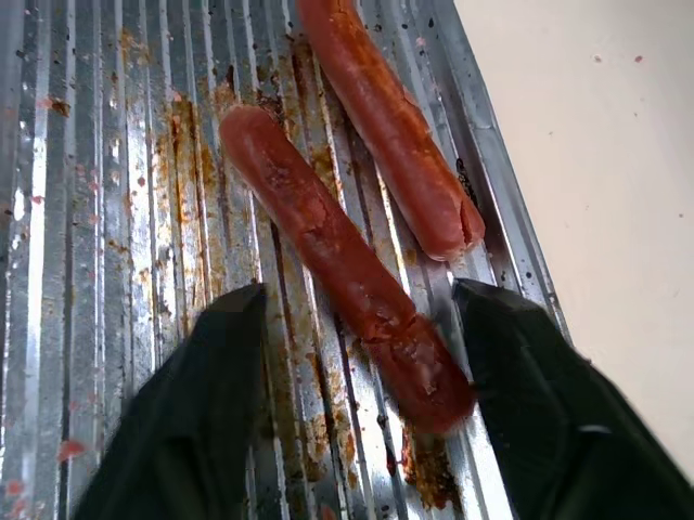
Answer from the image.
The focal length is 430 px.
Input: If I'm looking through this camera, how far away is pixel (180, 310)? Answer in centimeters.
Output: I'd say 10.9 centimeters.
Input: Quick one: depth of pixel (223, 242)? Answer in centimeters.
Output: 11.6 centimeters.
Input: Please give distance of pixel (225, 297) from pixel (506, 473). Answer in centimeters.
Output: They're about 6.8 centimeters apart.
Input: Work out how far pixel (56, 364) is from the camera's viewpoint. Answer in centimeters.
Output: Roughly 10.2 centimeters from the viewpoint.
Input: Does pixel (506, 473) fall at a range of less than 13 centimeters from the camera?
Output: yes
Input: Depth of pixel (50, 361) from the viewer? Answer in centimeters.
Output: Its depth is about 10.3 centimeters.
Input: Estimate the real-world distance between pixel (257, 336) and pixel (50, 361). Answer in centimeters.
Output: Close to 5.2 centimeters.
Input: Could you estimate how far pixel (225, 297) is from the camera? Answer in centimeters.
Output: It's roughly 9.7 centimeters from the lens.
